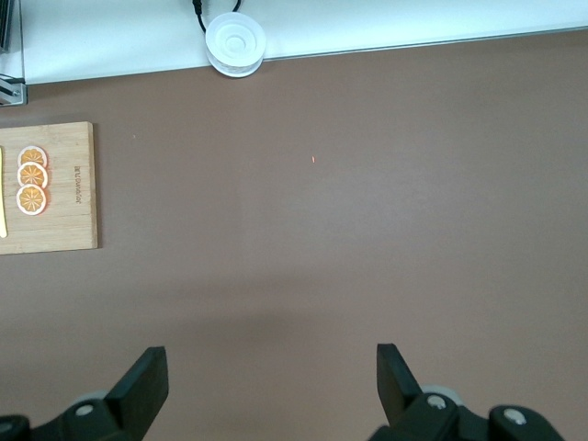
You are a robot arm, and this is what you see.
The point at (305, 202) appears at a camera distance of 649 millimeters.
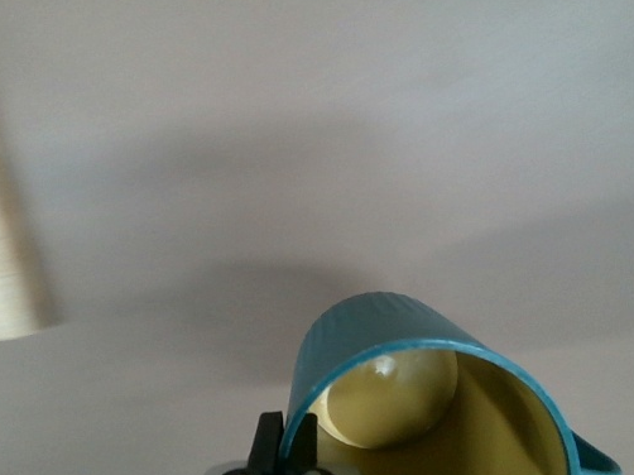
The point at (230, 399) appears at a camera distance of 327 millimeters.
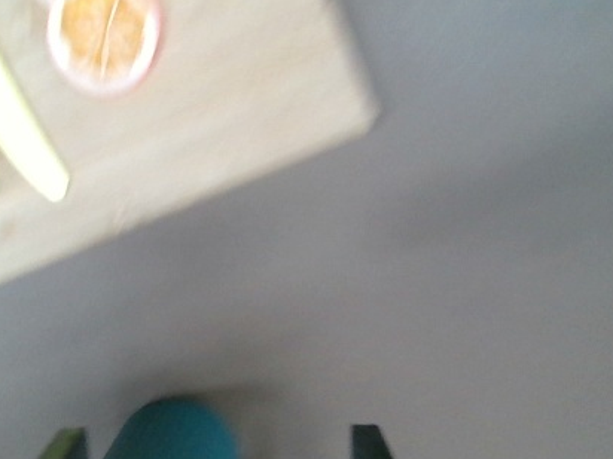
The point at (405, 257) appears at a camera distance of 334 millimeters.
